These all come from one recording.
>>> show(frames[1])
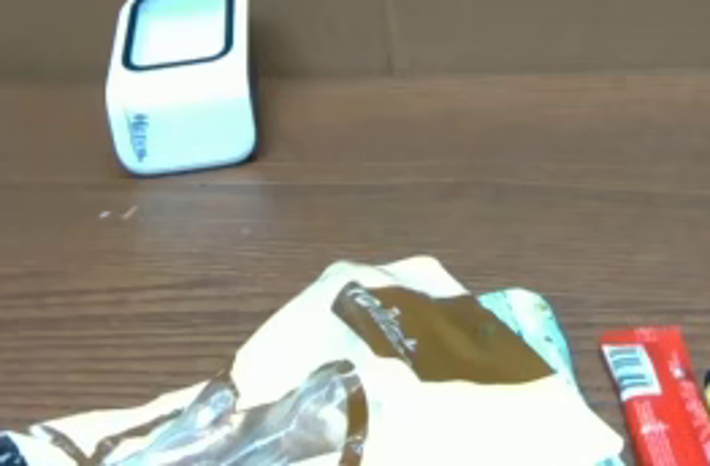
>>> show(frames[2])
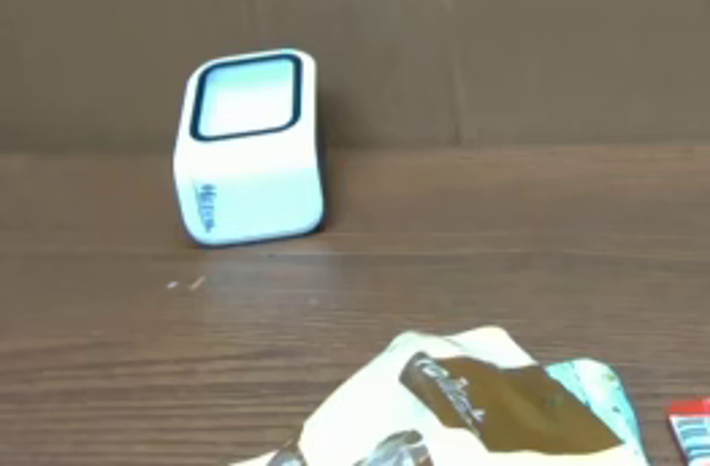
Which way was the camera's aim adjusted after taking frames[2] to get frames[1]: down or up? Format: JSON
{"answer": "down"}
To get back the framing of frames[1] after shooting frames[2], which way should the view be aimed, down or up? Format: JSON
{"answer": "down"}
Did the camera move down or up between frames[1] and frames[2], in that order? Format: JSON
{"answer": "up"}
